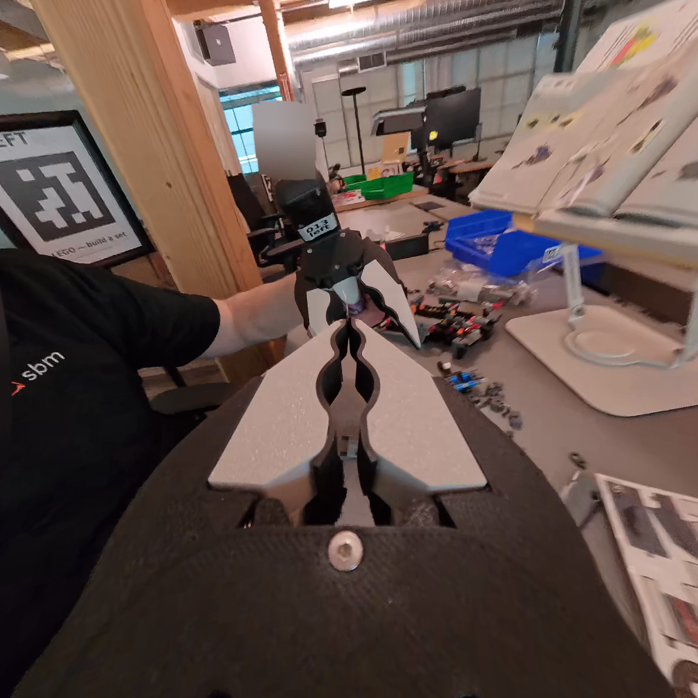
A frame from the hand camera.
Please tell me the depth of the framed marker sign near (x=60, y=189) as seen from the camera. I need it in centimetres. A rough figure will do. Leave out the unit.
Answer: 65
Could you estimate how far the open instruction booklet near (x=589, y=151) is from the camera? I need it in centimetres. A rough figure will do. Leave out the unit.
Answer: 36
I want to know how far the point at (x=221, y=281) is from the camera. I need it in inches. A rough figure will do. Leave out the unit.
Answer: 30
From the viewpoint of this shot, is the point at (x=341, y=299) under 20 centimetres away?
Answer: no
